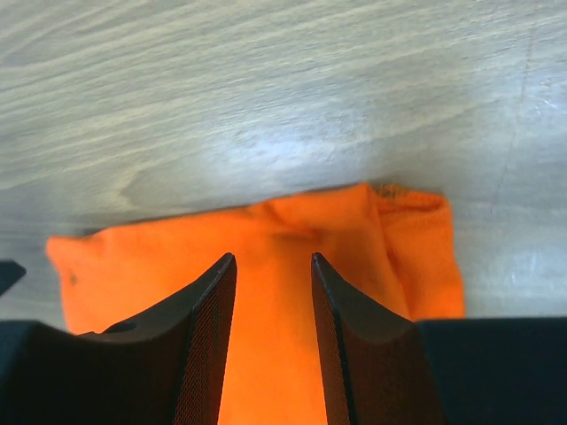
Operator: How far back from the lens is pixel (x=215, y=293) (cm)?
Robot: 10.6 cm
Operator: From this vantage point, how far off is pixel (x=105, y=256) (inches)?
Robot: 8.7 in
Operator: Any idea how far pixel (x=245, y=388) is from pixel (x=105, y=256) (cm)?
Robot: 12.0 cm
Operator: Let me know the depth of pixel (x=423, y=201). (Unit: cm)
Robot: 15.1 cm
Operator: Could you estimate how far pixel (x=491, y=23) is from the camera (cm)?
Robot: 13.0 cm
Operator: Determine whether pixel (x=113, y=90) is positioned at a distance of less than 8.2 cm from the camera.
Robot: Nope
